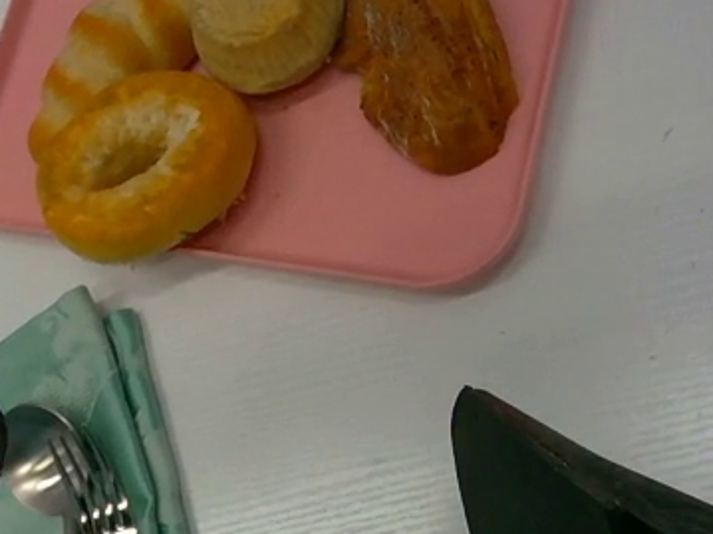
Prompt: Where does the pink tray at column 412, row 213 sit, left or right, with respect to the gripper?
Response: Should be right.

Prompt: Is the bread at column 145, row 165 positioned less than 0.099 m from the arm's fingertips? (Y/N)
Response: N.

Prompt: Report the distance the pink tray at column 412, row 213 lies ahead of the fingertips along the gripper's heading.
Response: Looks like 14.4 cm.

